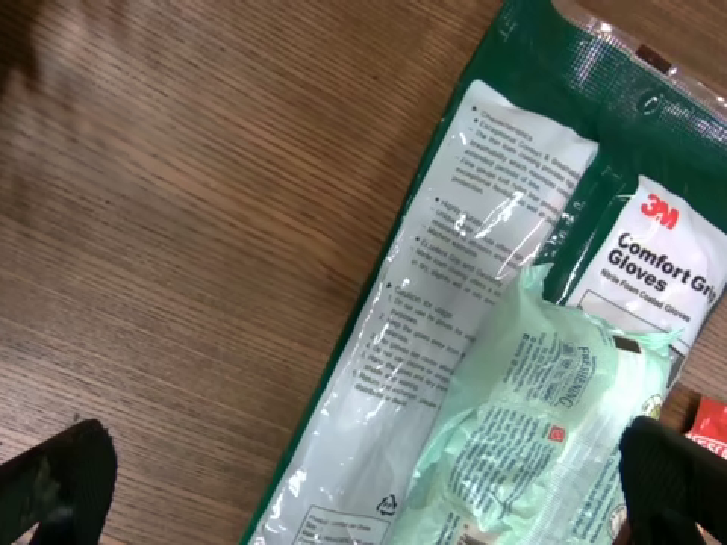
<question>Point (385, 235): less than 11 cm from camera? Return a boolean.</question>
<answer>false</answer>
<question>Point (624, 197): less than 8.6 cm from camera? Return a boolean.</question>
<answer>false</answer>
<question>Point (37, 37): less than 9.5 cm from camera? Return a boolean.</question>
<answer>false</answer>
<question>Point (446, 114): less than 12 cm from camera? Return a boolean.</question>
<answer>false</answer>
<question>Point (486, 141): less than 40 cm from camera? Return a boolean.</question>
<answer>true</answer>
<question>Point (679, 268): less than 10 cm from camera? Return a boolean.</question>
<answer>false</answer>
